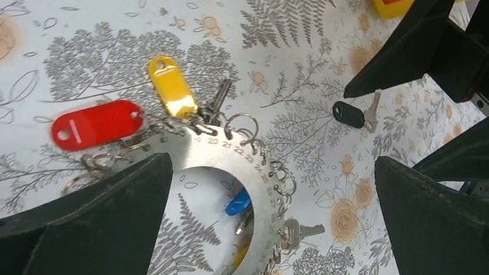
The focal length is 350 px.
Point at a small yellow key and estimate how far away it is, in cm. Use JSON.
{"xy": [167, 77], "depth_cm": 24.0}
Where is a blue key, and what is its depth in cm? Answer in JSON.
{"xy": [240, 204], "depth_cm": 25.0}
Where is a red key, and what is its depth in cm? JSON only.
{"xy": [78, 130], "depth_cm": 19.6}
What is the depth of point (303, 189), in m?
0.312
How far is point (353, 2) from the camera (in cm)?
40.1
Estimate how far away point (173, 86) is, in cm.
24.1
